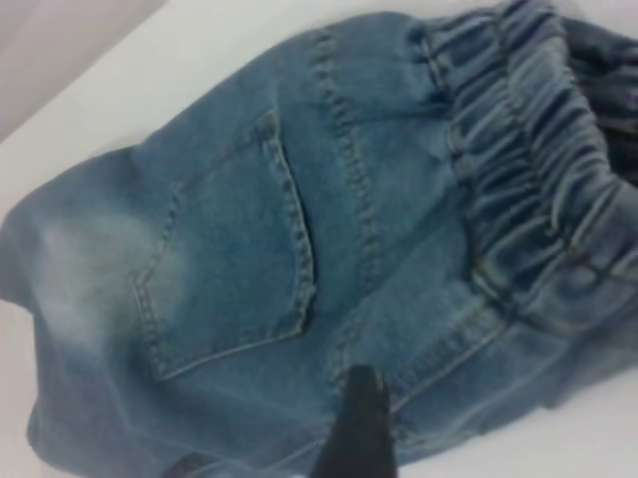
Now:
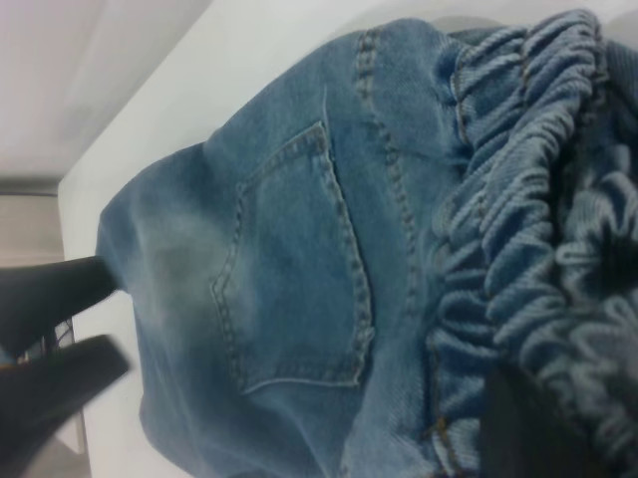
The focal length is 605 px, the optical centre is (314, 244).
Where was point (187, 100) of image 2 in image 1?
[117, 106]
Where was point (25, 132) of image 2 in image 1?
out of view
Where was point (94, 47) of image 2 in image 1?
[15, 53]
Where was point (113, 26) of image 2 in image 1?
[39, 34]
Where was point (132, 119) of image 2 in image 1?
[46, 127]
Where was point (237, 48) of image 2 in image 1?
[178, 58]
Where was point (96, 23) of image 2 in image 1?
[23, 29]
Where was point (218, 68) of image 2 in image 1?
[155, 76]
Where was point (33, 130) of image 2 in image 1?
out of view
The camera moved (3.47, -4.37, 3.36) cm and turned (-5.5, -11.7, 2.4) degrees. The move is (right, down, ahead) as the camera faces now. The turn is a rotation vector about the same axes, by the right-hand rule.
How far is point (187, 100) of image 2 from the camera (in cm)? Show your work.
Match in image 1: (117, 106)
Lens distortion: small
Corrected for the turn = (117, 106) rotated by (5.5, 11.7, -2.4) degrees = (237, 57)
Parallax in x = 237 − 187 = 50 px
Pixels from centre = 237 − 314 = -77 px
Depth = (focal length × move right − pixels from centre × move ahead) / parallax = (605 × 3.47 − (-77) × 3.36) / 50 = (2099.35 − (-258.72)) / 50 = 2358.07 / 50 = 47.2 cm
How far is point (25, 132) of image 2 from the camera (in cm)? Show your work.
Match in image 1: out of view, so can't triangulate
Depth by eye ≈ 78.0 cm
